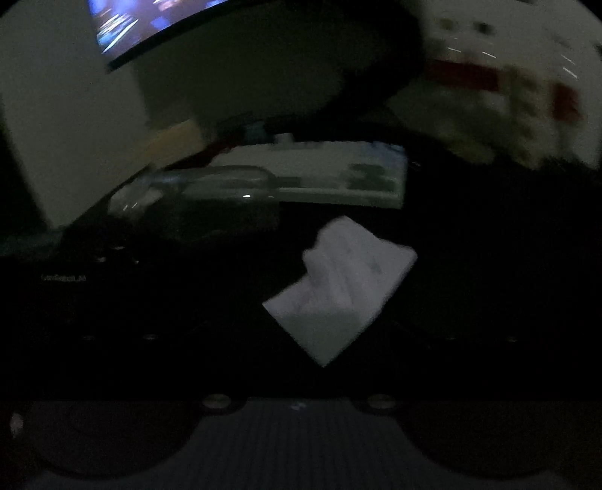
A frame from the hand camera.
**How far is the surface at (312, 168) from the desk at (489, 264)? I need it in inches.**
9.5 in

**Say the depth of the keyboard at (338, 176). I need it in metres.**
0.331 m

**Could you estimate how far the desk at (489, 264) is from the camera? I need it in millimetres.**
210 mm

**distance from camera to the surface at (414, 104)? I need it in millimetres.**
458 mm

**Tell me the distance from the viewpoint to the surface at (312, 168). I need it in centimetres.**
35.6 cm

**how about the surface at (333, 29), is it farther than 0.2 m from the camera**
yep

